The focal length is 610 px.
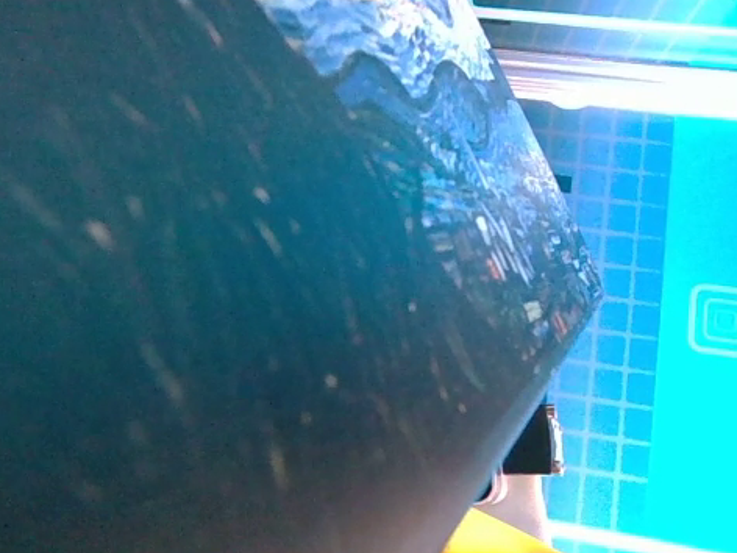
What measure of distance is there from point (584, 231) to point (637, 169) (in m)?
0.10

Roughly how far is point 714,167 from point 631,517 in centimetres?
39.8

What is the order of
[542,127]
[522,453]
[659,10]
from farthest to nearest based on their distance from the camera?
[542,127] > [659,10] > [522,453]

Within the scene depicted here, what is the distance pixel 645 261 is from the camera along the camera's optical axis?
0.69 m

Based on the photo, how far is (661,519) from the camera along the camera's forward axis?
0.63m

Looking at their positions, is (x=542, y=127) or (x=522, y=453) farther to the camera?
(x=542, y=127)

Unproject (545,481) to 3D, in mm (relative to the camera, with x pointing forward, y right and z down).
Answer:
(644, 187, 217)

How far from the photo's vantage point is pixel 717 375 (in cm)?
65.9

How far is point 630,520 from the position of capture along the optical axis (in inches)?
24.87

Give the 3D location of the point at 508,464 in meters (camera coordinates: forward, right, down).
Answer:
(0.199, 0.045, 0.061)

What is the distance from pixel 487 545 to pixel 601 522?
2.120 feet

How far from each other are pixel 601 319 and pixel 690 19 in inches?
12.46

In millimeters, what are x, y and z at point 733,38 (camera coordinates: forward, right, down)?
(650, 375, -245)

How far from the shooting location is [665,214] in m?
0.70

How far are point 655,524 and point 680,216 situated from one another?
1.096ft

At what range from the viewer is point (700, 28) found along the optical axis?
2.112ft

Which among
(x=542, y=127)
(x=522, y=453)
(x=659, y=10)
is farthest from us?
(x=542, y=127)

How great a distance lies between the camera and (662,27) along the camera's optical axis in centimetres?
64.9

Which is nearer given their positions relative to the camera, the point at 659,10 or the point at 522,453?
the point at 522,453

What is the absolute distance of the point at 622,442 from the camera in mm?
649

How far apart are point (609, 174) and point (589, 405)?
264mm

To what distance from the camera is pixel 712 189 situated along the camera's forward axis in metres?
0.70
